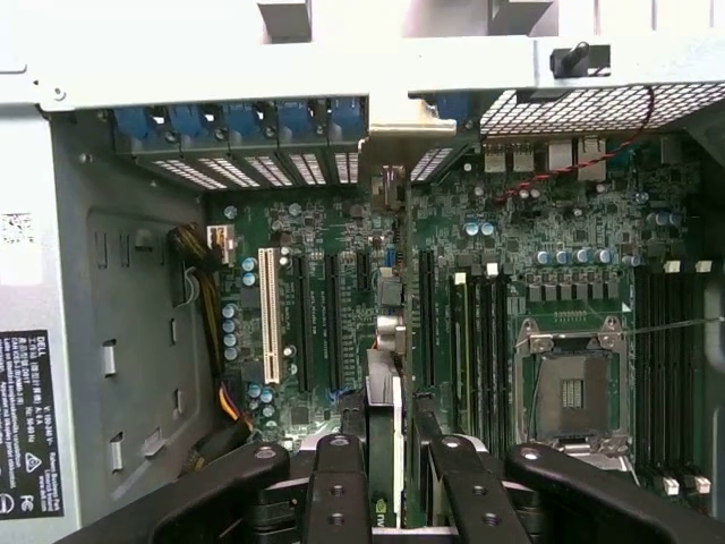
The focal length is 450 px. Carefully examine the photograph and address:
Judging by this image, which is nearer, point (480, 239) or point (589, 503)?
point (589, 503)

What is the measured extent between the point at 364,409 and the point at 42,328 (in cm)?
11.1

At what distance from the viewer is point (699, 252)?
11.53 inches

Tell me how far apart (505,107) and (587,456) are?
22.9cm

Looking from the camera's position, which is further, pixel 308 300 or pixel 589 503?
pixel 308 300

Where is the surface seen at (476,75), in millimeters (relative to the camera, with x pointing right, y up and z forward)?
(37, 64, 141)

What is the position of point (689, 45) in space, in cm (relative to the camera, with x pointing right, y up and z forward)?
(10.5, 7.4, 14.2)

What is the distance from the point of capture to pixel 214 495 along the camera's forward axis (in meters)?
0.085

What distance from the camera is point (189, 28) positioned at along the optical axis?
0.987ft

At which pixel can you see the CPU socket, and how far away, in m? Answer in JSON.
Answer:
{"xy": [571, 390], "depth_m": 0.296}

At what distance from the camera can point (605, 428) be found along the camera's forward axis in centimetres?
29.6

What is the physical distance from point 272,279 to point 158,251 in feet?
0.246

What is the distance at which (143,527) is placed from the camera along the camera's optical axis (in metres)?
0.074

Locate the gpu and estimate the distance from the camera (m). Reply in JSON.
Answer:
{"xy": [385, 379], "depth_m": 0.144}

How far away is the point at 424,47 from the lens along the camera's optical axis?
141 mm

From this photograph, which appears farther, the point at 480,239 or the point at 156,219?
the point at 480,239

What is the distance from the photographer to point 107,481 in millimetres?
169

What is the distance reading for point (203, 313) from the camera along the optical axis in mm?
280

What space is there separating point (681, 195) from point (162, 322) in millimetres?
330
